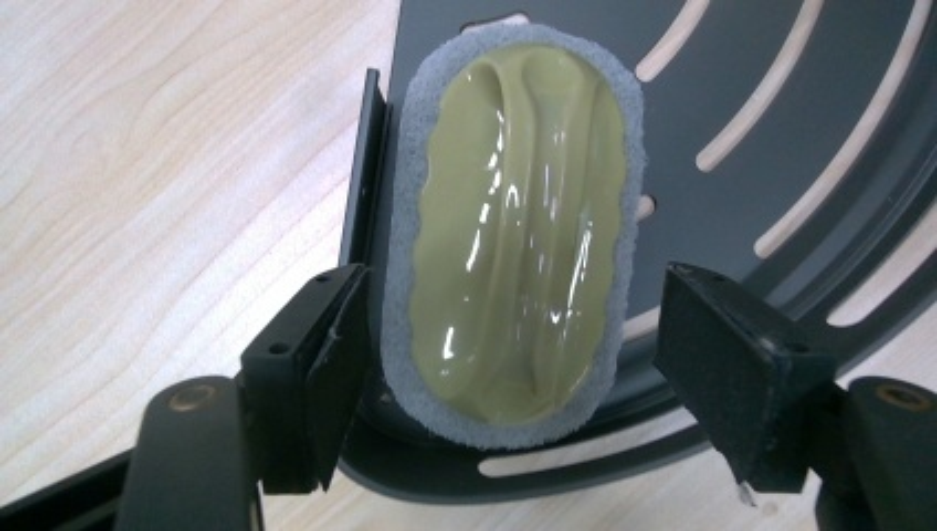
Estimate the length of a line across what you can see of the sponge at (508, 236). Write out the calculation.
True size ~ 7.5 cm
Endpoints: (392, 226), (632, 247)
Size in pixels = sqrt((632 - 392)**2 + (247 - 226)**2) = 241 px
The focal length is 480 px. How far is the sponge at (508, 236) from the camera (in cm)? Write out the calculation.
Depth = focal length * true size / size in pixels = 480 * 7.5 / 241 = 14.9 cm
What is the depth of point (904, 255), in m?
0.19
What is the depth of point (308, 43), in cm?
16.8
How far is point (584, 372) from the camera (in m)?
0.15
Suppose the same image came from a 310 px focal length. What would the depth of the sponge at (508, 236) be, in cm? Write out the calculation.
Depth = focal length * true size / size in pixels = 310 * 7.5 / 241 = 9.6 cm
